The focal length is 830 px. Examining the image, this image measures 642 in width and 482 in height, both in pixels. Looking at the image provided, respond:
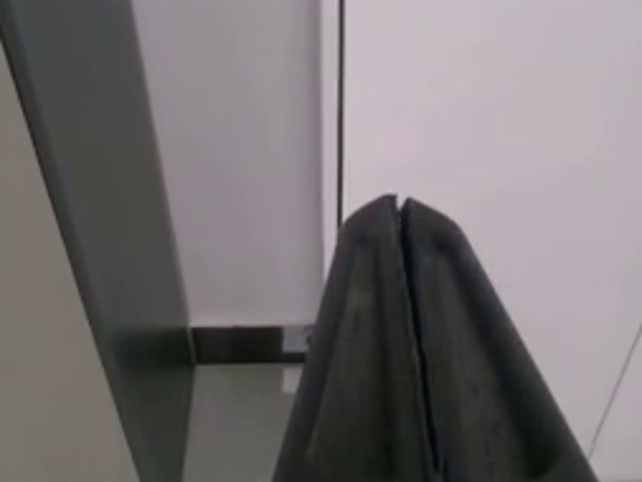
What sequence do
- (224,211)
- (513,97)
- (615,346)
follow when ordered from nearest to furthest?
(513,97)
(615,346)
(224,211)

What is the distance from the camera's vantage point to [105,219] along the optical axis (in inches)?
25.27

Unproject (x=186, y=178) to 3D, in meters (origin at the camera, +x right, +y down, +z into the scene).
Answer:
(-0.140, -0.065, 0.873)

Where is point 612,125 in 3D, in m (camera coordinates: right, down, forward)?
(0.180, -0.071, 0.507)

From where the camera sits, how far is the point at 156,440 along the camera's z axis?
0.813 metres

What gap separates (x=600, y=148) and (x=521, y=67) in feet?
0.278

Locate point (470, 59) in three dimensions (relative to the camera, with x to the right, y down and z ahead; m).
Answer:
(0.086, -0.103, 0.472)

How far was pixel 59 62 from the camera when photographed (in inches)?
20.90

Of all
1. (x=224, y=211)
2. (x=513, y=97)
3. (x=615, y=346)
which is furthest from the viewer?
(x=224, y=211)

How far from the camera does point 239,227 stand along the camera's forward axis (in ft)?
3.027

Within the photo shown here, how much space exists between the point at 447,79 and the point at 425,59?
2.0 centimetres

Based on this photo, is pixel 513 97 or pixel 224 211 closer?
pixel 513 97

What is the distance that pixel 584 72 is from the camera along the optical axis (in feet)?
1.577

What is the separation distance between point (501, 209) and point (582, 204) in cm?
5.4

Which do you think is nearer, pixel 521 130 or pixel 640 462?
pixel 521 130

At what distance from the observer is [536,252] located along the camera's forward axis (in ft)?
1.897

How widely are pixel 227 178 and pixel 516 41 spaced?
0.461 meters

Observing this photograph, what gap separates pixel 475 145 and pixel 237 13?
321mm

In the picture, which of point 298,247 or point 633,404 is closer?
point 633,404

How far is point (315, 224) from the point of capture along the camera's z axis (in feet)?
3.015

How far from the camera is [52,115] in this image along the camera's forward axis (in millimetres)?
514

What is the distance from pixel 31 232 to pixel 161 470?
366mm

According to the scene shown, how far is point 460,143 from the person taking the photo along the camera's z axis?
51.2 centimetres
